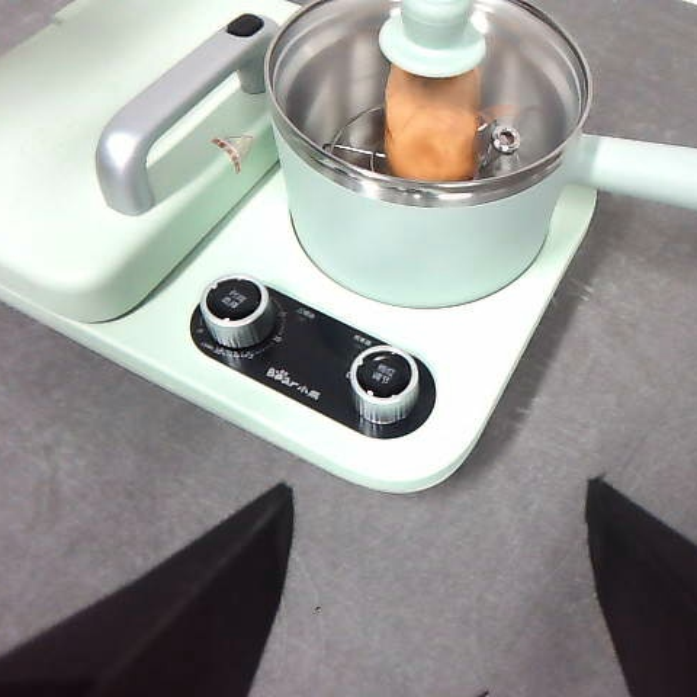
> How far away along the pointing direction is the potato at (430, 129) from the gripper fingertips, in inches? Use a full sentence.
The forward offset of the potato at (430, 129) from the gripper's fingertips along the tool axis is 9.2 inches.
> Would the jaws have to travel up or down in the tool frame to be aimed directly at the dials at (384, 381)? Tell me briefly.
The gripper should go down.
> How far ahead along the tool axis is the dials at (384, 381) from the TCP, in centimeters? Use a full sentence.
The forward distance from the fingertips along the gripper's pointing direction to the dials at (384, 381) is 18.1 centimeters.
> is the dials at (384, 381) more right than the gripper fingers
no
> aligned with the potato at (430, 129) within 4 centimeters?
no
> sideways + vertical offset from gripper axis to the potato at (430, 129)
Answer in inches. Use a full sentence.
It's 0.2 inches left and 2.2 inches up in the gripper's frame.
